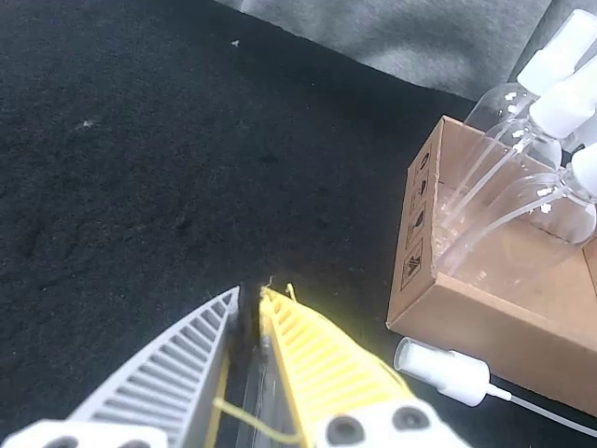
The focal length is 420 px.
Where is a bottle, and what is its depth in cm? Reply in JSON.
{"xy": [542, 219], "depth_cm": 21.0}
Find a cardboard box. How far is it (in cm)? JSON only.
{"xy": [537, 343], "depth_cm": 20.7}
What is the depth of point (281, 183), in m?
0.30
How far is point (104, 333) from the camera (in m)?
0.20
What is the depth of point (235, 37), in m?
0.41
